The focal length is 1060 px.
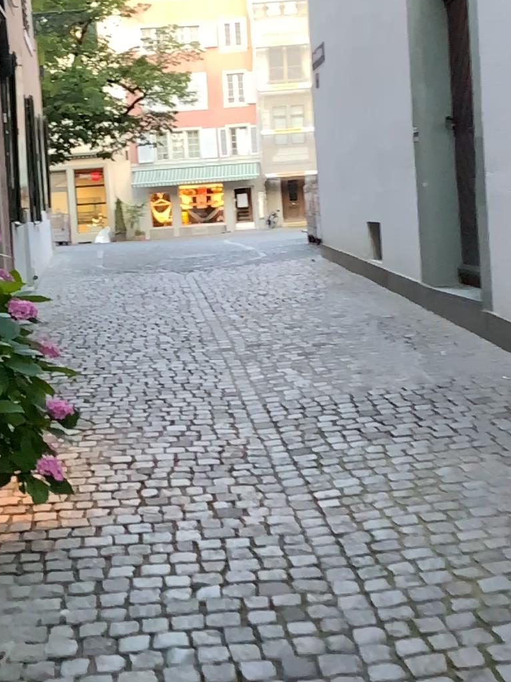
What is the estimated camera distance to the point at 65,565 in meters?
3.53

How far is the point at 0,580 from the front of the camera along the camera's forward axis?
3.42 metres

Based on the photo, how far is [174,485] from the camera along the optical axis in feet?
14.2

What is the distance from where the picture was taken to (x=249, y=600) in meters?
3.24

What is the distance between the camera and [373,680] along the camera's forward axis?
275cm

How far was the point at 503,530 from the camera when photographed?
3637mm

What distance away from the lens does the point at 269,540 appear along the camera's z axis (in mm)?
3703

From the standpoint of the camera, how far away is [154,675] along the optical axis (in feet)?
9.20
